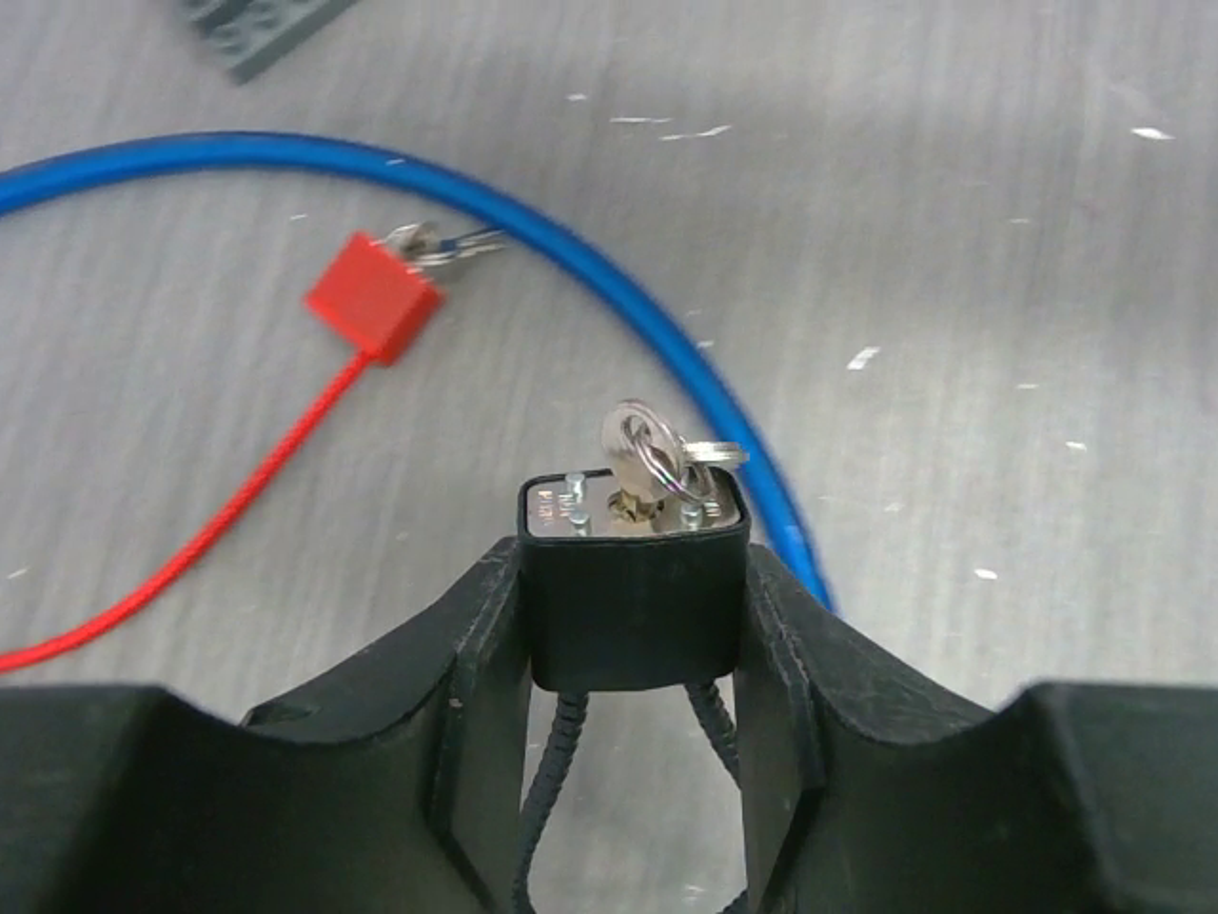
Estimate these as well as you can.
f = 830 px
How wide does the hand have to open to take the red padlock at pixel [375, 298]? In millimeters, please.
36 millimeters
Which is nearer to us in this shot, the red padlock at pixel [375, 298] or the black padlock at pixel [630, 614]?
The black padlock
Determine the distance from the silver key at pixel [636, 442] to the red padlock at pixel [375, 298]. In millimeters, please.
174 millimeters
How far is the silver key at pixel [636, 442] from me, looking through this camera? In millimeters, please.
119 millimeters
